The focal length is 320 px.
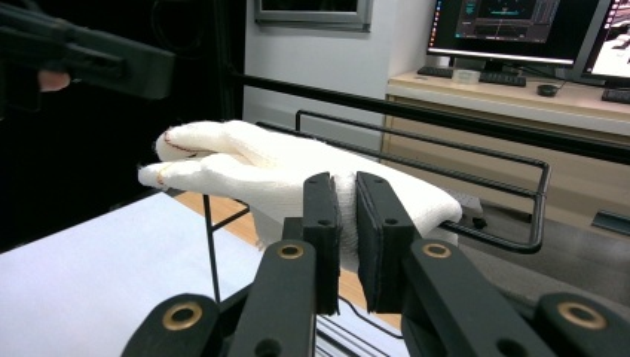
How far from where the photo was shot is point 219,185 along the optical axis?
0.427 ft

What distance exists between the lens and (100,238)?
1.728ft

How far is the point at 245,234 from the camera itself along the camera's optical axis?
0.561 meters

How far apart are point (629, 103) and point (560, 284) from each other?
735mm

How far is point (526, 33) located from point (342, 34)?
2.526ft

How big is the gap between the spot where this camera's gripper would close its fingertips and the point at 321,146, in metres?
0.025

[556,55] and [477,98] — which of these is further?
[556,55]

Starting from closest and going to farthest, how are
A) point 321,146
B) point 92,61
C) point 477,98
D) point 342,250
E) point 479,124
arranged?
point 342,250 → point 321,146 → point 92,61 → point 479,124 → point 477,98

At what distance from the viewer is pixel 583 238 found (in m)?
1.614

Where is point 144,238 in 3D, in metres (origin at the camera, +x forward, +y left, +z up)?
(0.534, 0.282, -0.101)

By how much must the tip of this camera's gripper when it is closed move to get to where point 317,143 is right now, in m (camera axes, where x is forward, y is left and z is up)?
(0.017, 0.008, 0.020)

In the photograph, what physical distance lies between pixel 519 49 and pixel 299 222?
5.435ft

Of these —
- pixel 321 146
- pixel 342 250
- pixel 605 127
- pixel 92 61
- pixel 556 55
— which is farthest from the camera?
pixel 556 55

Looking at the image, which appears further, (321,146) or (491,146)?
(491,146)

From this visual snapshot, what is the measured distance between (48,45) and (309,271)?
0.159 metres

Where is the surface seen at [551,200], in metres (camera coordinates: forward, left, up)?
(1.163, -0.862, -0.080)

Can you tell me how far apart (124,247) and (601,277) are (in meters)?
1.782

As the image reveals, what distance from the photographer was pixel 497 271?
138.0 centimetres

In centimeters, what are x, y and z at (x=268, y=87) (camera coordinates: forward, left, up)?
(133.3, 19.1, 37.6)

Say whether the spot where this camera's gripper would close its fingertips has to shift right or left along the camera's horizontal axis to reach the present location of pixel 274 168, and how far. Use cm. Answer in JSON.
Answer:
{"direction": "left", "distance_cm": 2.4}

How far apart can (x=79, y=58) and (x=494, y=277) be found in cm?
155.2

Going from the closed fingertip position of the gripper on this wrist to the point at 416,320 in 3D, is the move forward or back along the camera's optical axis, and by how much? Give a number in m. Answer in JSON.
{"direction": "back", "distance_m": 0.041}

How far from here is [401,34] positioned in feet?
4.308

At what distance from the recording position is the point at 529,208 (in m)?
1.212

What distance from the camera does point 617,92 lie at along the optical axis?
110.5cm

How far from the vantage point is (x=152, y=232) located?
1.800 ft
